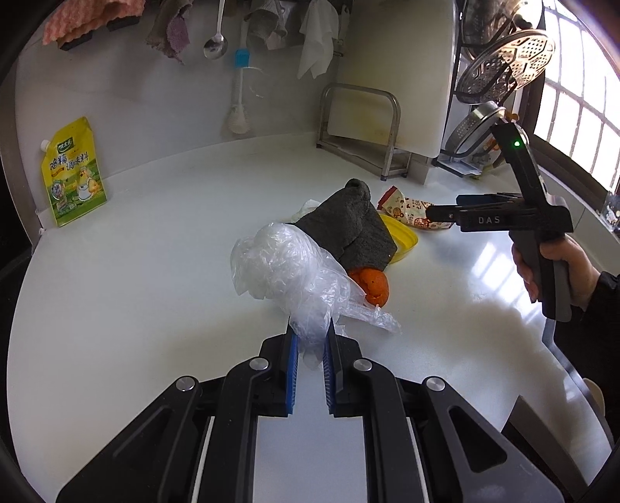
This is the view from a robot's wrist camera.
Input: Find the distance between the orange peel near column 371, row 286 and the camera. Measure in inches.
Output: Around 7.3 inches.
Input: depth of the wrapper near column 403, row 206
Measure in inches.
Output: Looks like 11.7 inches.
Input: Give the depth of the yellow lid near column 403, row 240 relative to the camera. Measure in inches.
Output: I'd estimate 9.9 inches.
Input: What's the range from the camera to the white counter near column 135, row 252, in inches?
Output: Looks like 8.9 inches.
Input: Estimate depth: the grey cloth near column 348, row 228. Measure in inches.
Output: 7.9 inches.
